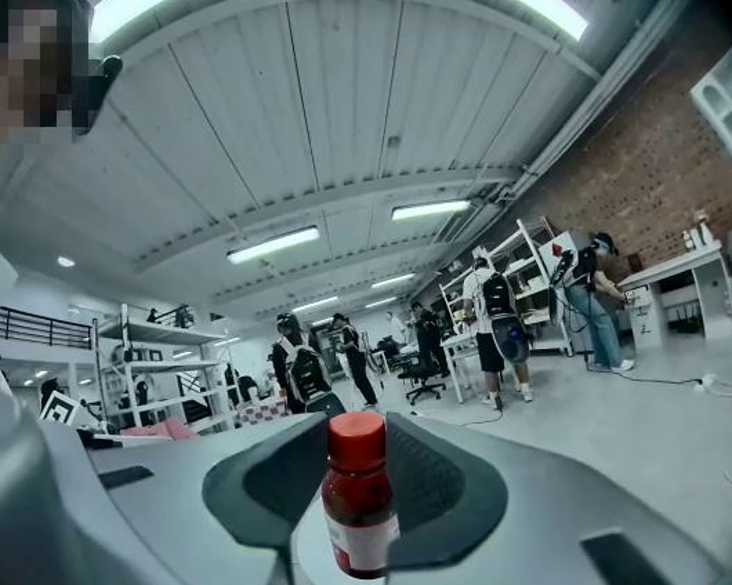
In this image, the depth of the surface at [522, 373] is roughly 1736 mm.
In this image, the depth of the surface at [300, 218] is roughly 2806 mm.
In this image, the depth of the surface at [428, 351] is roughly 2962 mm.
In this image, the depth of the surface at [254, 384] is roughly 3734 mm.
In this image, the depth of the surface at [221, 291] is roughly 3930 mm.
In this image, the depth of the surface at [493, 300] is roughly 1789 mm.
